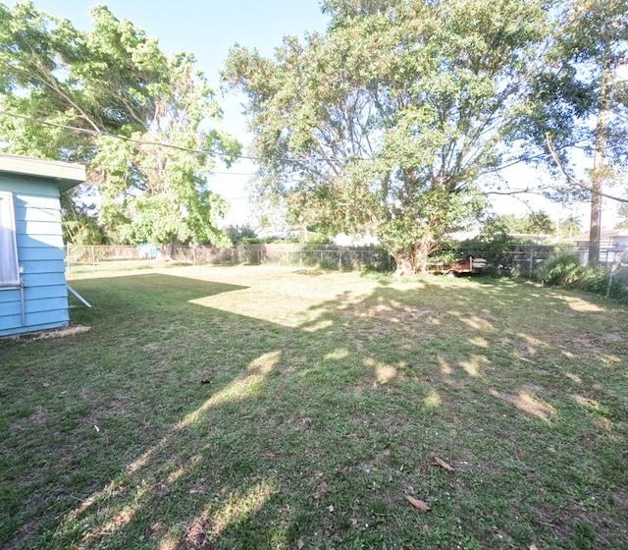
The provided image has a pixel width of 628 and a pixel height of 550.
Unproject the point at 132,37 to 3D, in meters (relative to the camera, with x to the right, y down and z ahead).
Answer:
(-8.33, -10.90, 13.83)

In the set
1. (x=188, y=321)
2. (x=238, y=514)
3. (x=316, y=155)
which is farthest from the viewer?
(x=316, y=155)

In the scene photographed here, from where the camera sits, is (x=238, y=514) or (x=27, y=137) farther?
(x=27, y=137)

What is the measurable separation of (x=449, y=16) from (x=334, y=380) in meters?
9.67

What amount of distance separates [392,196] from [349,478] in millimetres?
10342

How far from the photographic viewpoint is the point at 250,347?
3.95 metres

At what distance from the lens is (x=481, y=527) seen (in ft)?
4.73

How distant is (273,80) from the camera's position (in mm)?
10625

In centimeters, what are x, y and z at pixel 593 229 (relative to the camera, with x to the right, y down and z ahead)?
(1030, -168, 1109)

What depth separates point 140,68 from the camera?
1426cm

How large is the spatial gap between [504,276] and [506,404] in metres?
11.3

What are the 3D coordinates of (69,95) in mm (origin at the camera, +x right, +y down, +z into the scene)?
(-11761, -8603, 14438)

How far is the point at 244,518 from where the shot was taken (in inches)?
58.6

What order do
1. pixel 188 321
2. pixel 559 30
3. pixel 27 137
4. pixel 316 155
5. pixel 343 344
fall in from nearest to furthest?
pixel 343 344 → pixel 188 321 → pixel 559 30 → pixel 316 155 → pixel 27 137

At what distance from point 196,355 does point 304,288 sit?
5870mm

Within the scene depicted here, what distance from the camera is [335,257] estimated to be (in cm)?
1719

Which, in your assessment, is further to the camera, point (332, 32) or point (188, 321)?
point (332, 32)

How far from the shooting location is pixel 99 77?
1454 centimetres

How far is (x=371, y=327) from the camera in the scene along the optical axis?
488 centimetres

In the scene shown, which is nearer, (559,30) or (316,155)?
(559,30)

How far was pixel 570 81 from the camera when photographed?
7.18 meters

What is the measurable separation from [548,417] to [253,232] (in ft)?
90.3

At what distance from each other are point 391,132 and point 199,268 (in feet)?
43.0
